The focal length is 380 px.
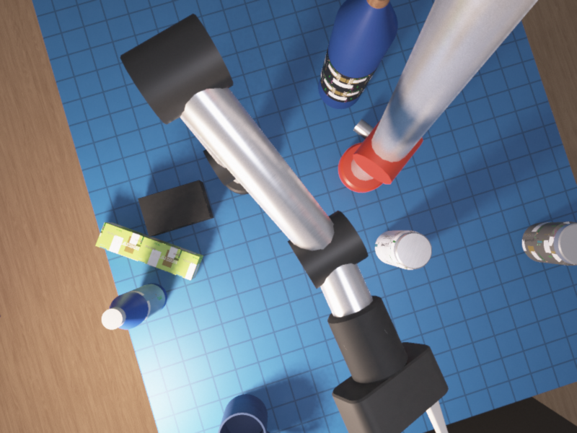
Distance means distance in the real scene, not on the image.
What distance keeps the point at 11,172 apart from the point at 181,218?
3.846 ft

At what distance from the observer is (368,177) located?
0.679m

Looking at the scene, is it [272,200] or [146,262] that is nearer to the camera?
[272,200]

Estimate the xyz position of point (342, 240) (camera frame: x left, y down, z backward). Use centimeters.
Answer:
(-5.6, 2.5, -39.7)

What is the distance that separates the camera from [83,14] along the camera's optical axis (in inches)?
29.79

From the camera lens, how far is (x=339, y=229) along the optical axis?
0.400m

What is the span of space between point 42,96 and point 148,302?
4.175ft

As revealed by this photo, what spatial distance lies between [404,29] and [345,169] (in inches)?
12.58

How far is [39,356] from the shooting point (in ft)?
4.747

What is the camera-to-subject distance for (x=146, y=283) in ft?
2.423

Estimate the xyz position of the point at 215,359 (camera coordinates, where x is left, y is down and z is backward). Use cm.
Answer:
(14.1, 27.7, -73.6)

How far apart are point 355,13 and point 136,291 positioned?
0.539 meters

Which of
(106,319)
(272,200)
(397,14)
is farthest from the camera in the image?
(397,14)

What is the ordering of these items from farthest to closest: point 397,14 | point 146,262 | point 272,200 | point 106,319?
1. point 397,14
2. point 146,262
3. point 106,319
4. point 272,200

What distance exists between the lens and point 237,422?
728 millimetres

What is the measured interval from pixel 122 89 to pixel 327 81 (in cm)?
40.5

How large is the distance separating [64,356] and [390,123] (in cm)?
154.3

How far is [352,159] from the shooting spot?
2.369 feet

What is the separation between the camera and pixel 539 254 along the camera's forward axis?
28.05 inches

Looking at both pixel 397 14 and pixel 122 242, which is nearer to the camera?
pixel 122 242

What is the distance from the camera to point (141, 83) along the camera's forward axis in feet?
0.939

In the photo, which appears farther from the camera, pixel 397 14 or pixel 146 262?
pixel 397 14

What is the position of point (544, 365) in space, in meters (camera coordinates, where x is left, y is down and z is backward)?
(-0.505, 0.293, -0.750)
